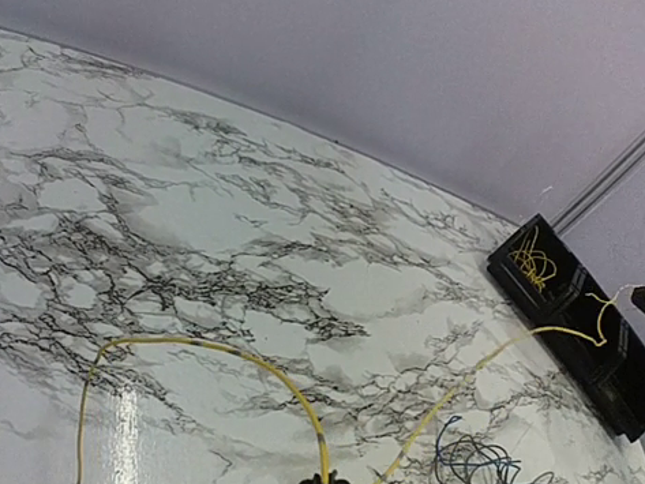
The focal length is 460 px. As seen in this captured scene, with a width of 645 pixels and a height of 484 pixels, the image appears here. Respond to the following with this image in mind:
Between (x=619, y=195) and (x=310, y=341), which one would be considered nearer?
(x=310, y=341)

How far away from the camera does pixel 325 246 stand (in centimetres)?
47.9

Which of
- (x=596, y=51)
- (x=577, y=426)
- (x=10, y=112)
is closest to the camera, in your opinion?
(x=10, y=112)

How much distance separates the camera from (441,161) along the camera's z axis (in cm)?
74.7

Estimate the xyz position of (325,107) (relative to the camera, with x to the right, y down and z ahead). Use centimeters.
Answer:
(0.4, -19.2, 63.7)

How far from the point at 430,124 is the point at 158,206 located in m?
0.46

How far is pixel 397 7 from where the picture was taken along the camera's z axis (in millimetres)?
538

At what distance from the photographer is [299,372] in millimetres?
352

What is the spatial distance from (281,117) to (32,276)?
438mm

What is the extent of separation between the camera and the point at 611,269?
0.79 metres

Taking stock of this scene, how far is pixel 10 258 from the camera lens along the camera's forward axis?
276mm

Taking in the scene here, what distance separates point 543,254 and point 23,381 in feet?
2.42

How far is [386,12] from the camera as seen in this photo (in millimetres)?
542

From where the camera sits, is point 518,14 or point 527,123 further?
point 527,123

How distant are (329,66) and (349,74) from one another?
3.2 centimetres

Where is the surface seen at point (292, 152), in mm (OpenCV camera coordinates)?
(-38, -113, 570)

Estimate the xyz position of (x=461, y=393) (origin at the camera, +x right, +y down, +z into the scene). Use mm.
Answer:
(143, 154, 440)

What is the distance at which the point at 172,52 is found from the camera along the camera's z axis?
0.53 m

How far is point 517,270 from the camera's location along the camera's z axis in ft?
1.99

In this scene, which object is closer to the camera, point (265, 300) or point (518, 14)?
point (265, 300)

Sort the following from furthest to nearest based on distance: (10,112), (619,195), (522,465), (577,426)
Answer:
(619,195)
(577,426)
(522,465)
(10,112)

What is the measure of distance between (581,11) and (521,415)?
1.884ft

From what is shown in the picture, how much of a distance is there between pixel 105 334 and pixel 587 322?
2.374ft
